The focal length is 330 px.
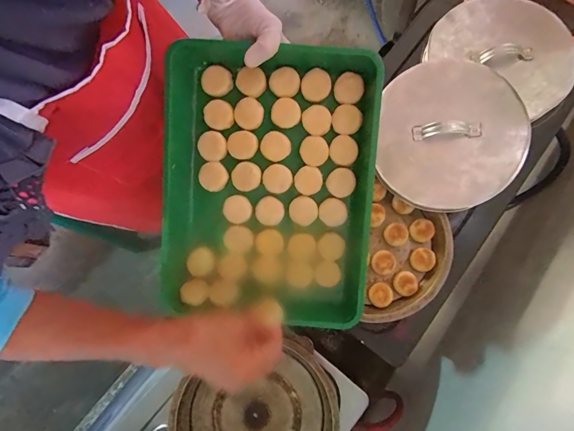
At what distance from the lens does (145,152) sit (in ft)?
1.72

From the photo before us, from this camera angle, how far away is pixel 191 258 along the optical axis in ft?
1.56

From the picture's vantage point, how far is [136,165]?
0.53 metres

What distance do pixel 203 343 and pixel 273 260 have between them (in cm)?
16.8

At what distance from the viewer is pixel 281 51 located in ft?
1.39

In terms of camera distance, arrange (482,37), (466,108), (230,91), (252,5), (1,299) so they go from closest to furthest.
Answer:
(1,299) → (252,5) → (230,91) → (466,108) → (482,37)

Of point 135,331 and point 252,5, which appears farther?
point 252,5

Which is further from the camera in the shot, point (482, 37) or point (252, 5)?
point (482, 37)

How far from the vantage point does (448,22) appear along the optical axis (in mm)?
605

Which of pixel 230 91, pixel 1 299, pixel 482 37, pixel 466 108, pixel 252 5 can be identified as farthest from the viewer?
pixel 482 37

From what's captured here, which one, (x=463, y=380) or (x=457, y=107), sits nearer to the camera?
(x=457, y=107)

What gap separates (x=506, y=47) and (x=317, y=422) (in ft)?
2.33

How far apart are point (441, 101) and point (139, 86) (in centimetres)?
46.7

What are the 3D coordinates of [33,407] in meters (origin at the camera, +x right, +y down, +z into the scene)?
(-0.819, 0.621, 1.134)

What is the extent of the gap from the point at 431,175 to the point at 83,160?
0.50 metres

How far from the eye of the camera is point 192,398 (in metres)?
0.57

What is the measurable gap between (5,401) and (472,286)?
149.0cm

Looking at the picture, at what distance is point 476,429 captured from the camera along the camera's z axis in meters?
0.53

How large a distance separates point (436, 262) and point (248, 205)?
1.079 ft

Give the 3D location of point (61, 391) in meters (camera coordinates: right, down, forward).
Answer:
(-0.729, 0.571, 1.131)

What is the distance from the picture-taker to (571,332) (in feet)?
1.51

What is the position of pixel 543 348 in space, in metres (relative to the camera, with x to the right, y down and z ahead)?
(0.405, 0.209, 0.497)

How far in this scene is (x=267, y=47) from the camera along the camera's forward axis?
390 mm
